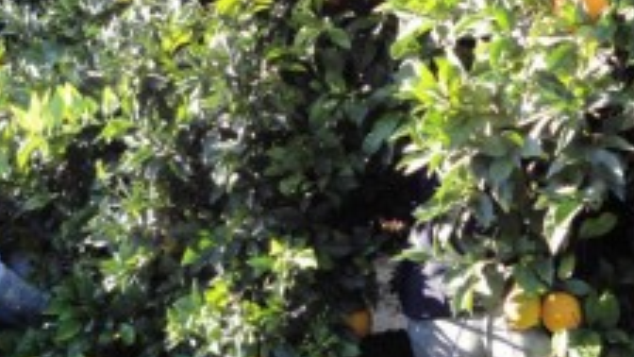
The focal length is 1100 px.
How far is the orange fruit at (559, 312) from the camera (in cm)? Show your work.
Opposite edges: (561, 291), (561, 332)
Physical span ≈ 9.0 cm
Span in the image = 332 - 291 = 41 px
Depth = focal length × physical span / span in the image = 1100 × 9.0 / 41 = 241.5 cm
